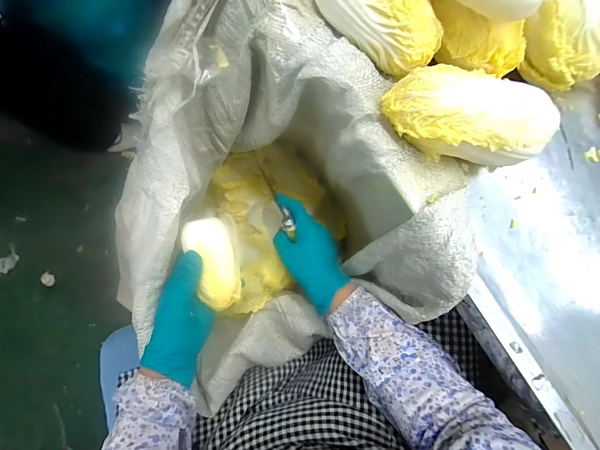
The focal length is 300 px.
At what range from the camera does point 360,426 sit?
358 mm

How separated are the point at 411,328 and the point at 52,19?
0.910 meters

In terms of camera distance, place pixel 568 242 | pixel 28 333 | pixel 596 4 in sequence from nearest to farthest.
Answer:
pixel 596 4 < pixel 568 242 < pixel 28 333

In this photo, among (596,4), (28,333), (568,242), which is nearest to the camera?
(596,4)

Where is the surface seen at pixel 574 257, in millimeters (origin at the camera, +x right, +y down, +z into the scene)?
(279, 33, 304)

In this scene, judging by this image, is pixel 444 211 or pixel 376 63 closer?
pixel 444 211

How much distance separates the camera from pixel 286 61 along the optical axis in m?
0.286

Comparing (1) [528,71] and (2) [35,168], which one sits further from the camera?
(2) [35,168]

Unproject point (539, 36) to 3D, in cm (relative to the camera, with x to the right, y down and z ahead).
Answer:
(21.5, -17.0, 26.9)

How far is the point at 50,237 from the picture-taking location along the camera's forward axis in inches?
41.56

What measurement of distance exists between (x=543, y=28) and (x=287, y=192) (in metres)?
0.410

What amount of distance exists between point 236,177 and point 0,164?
104.0cm

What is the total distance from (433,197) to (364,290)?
0.162 m

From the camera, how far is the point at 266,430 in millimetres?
369

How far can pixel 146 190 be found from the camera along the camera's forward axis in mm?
351

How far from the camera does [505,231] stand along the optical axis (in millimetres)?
307

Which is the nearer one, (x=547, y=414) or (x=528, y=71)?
(x=547, y=414)

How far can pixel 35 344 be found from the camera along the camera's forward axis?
1018 millimetres

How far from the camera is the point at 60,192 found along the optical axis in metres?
1.043

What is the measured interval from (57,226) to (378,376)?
1.202m

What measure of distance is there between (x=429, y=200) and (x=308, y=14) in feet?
0.683

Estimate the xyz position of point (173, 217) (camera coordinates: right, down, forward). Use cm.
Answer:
(-14.5, -0.9, 34.1)

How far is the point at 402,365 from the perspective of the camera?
322 millimetres
